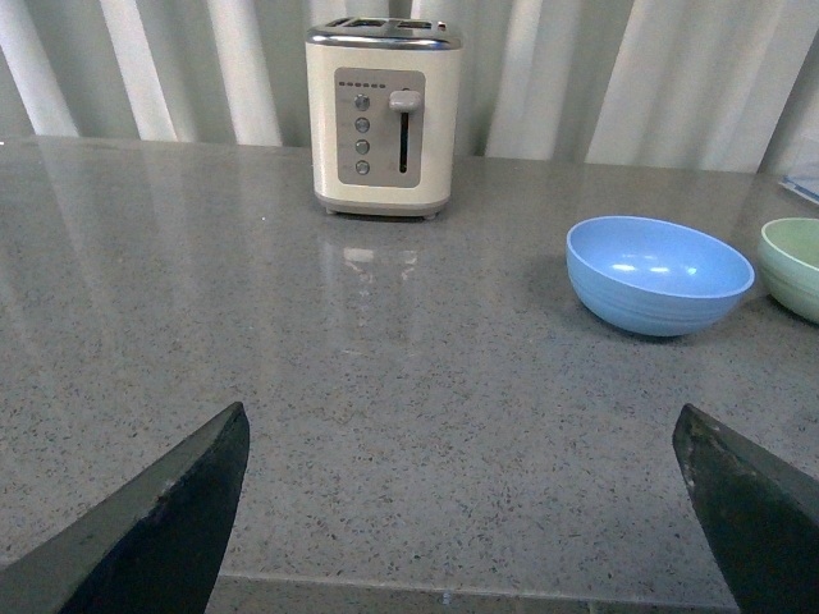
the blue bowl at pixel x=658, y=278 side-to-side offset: 20.4cm to the right
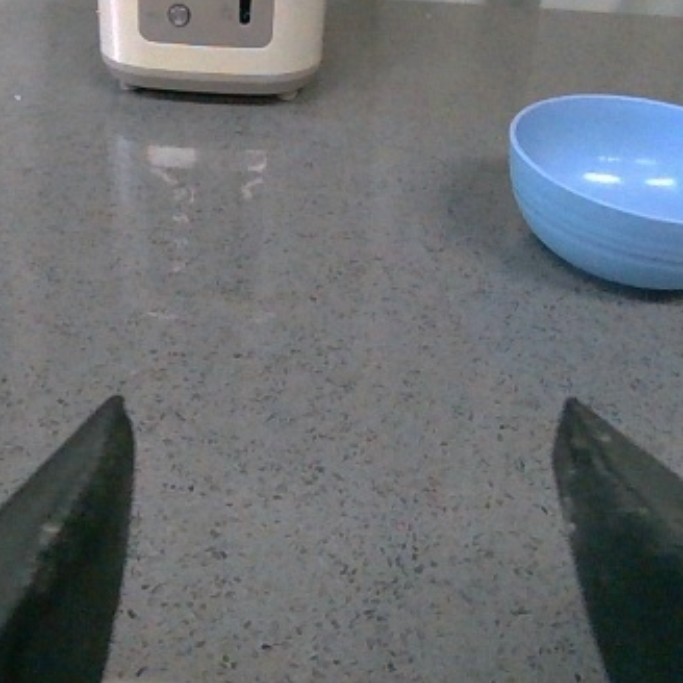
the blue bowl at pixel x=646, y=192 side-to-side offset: 19.7cm to the right
